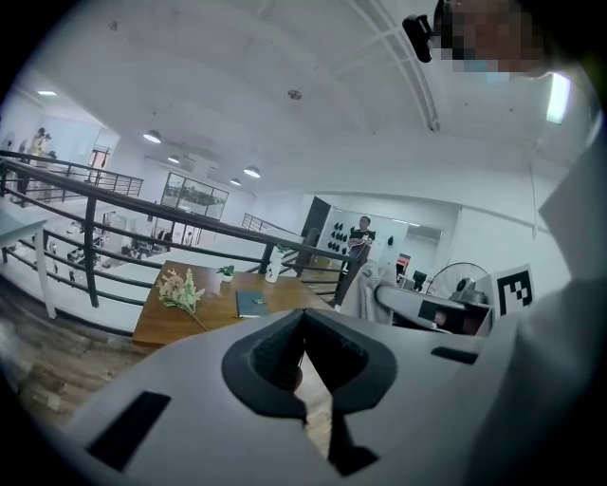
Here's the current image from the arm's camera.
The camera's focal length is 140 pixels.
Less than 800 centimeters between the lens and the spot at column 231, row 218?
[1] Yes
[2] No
1

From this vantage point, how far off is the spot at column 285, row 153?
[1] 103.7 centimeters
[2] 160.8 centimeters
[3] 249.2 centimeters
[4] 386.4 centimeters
4

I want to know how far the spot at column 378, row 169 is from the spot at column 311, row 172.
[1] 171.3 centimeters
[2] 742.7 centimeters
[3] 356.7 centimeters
1

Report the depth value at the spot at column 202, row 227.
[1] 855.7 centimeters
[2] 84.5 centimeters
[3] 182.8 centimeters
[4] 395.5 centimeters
2

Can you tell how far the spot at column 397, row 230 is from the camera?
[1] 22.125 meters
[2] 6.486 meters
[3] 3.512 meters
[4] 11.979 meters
3

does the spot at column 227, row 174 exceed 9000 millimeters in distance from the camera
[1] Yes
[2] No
2

